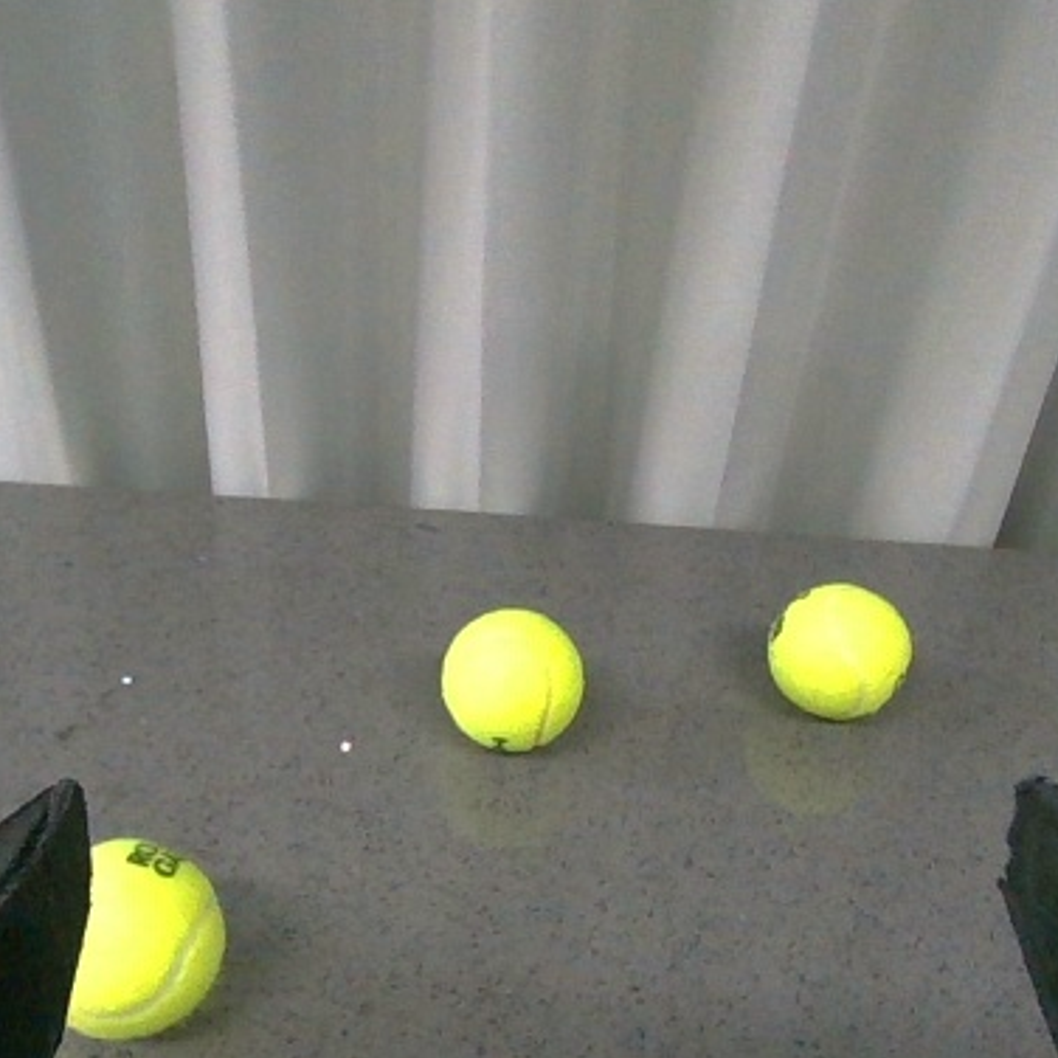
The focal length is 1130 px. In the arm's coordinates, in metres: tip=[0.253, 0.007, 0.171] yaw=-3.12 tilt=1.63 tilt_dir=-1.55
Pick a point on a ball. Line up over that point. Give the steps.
Ball: at (150, 955)
Where the gripper would land: below the picture
Offset right in the picture ≈ -0.094 m
Offset up in the picture ≈ 0.193 m
Picture right, in the arm's axes = (cos(yaw), sin(yaw)) = (cos(-3.12), sin(-3.12)) = (-1.000, -0.022)
Picture up, in the arm's axes = (-sin(yaw), cos(yaw)) = (0.022, -1.000)
Move = offset right × picture right + offset up × picture up = -0.094 × (-1.000, -0.022) + 0.193 × (0.022, -1.000) = (0.098, -0.191) m
Target = tip + move = (0.253, 0.007) + (0.098, -0.191) = (0.351, -0.184) m
Distance to move = √(0.098² + (-0.191)²) = 0.215 m
Lined up already (within 0.02 m)? 0.215 ≥ 0.02, so no
